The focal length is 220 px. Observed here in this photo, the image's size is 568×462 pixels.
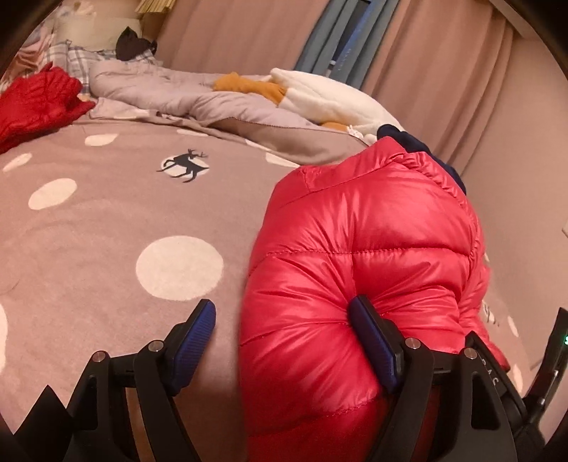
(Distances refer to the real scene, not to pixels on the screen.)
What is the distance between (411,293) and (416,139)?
0.50 metres

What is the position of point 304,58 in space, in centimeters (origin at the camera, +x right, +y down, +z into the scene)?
(10.8, -93.7, 81.1)

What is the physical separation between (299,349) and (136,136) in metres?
0.39

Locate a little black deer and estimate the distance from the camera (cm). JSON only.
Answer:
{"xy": [185, 165], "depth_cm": 25.2}

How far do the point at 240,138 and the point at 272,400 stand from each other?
0.41 metres

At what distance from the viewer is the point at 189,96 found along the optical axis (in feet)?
1.28

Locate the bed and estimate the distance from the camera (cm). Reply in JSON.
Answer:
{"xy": [107, 220], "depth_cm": 14.4}

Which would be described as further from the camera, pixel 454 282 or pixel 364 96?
pixel 364 96

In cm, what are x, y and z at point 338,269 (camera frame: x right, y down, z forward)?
(2.9, 1.3, 11.2)

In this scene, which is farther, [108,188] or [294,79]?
[294,79]

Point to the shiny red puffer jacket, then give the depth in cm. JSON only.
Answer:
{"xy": [362, 249], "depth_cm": 11.4}

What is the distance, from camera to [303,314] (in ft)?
0.32

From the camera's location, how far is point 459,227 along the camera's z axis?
0.11 m

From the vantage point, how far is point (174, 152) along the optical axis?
0.27 m

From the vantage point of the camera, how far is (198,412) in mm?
83

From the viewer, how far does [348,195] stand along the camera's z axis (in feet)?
0.42

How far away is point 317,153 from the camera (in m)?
0.37

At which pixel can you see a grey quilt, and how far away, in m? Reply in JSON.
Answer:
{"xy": [170, 96], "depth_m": 0.401}

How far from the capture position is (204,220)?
0.19 m

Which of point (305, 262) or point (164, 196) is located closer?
point (305, 262)

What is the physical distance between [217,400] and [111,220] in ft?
0.54
